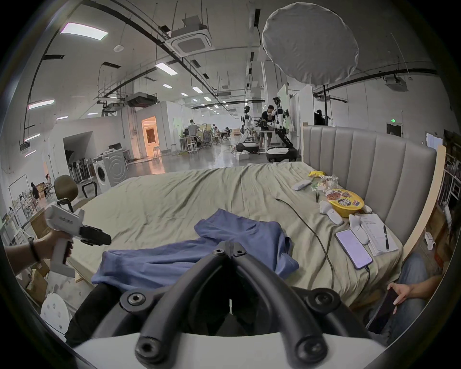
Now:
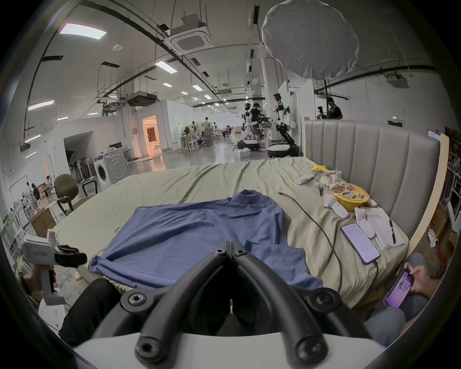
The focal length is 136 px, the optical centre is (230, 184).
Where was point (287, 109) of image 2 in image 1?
[286, 113]
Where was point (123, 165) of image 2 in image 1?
[122, 167]
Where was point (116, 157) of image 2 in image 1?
[115, 159]
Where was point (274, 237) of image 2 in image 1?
[270, 243]
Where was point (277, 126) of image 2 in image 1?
[276, 129]
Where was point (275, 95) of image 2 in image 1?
[274, 99]
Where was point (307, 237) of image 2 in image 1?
[301, 243]
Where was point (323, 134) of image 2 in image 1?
[321, 141]
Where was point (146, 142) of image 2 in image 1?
[145, 143]
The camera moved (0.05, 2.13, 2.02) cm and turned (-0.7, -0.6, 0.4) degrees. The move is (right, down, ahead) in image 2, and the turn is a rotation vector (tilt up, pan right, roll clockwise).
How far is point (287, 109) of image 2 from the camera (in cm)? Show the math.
Same point in image 1: (286, 113)
Lens distortion: too large to triangulate
Estimated depth ≈ 250.1 cm
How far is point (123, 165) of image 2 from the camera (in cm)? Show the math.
Same point in image 1: (122, 167)
Lens distortion: too large to triangulate
Estimated depth ≈ 232.7 cm
